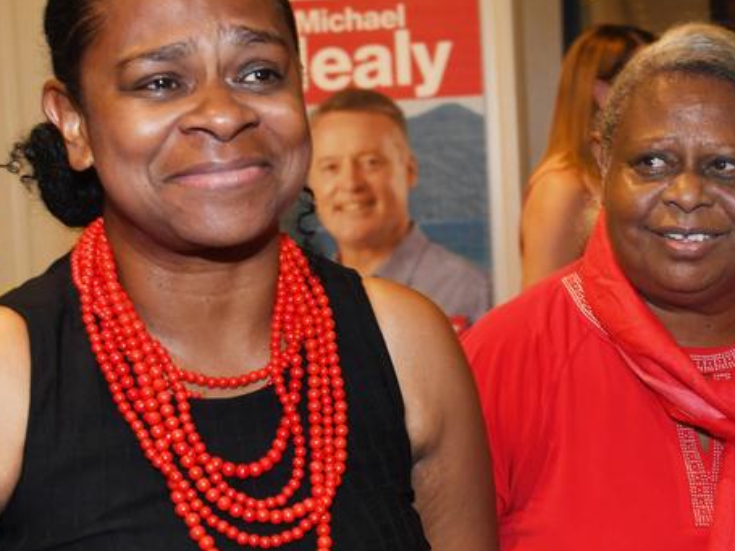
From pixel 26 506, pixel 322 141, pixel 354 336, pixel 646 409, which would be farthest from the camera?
pixel 322 141

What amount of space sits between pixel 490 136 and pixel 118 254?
8.58ft

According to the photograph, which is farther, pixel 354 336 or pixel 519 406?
pixel 519 406

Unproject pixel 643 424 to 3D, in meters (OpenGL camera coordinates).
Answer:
(0.39, -0.21, -1.78)

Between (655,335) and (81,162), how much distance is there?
852 mm

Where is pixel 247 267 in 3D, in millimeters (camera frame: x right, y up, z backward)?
(-134, 9, -1412)

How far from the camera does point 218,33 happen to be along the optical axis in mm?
1269

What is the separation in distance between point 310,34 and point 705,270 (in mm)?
2340

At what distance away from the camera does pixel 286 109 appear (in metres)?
1.32

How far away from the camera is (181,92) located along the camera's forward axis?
1.27 metres

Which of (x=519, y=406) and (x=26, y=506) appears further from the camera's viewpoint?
(x=519, y=406)

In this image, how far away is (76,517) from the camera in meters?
1.24

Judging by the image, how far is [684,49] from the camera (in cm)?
183

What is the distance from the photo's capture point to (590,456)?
5.79 feet

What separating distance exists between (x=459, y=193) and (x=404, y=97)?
0.34 m

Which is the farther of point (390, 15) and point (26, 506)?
point (390, 15)

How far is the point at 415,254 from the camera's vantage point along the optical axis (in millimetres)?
3952

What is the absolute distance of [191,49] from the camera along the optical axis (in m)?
1.26

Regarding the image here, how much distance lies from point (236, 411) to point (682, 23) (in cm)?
107

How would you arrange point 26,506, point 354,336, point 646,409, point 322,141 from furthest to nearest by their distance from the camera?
1. point 322,141
2. point 646,409
3. point 354,336
4. point 26,506

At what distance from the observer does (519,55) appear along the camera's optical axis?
3.94 metres

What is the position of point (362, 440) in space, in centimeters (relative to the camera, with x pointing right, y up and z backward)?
(-1, -18, -141)

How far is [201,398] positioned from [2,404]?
0.70 feet
